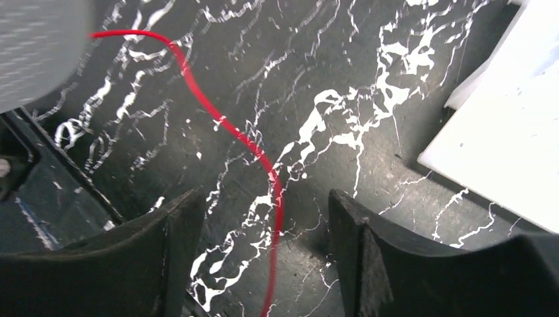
Given pixel (77, 175) and pixel (336, 206), the farther one from the lens is pixel (77, 175).
Behind pixel (231, 175), at a greater camera distance, sits pixel (58, 109), by 5.1 cm.
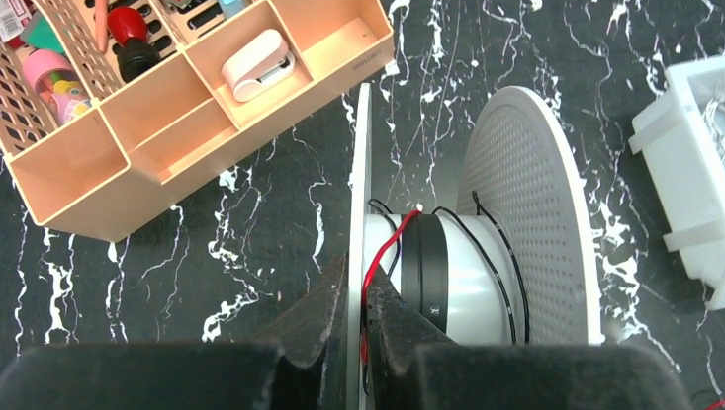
Given pixel (241, 404) and pixel (5, 90), the farther one from the lens is pixel (5, 90).
Behind pixel (59, 165), at a greater camera distance, sits pixel (376, 27), by 5.4 cm.
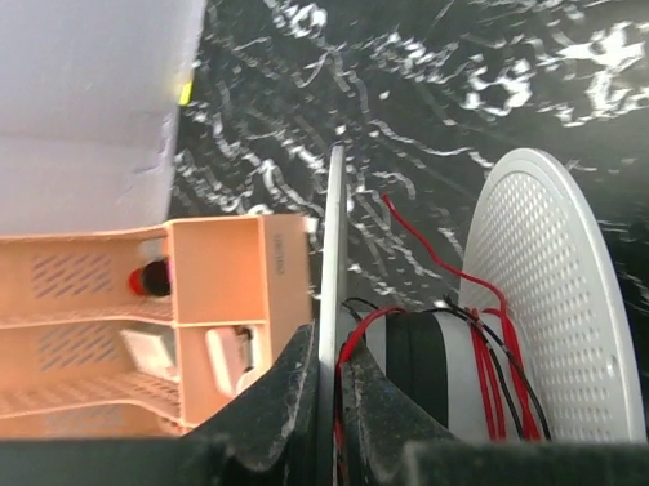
Given pixel (250, 101) and pixel (497, 177), the farther one from the lens is pixel (250, 101).
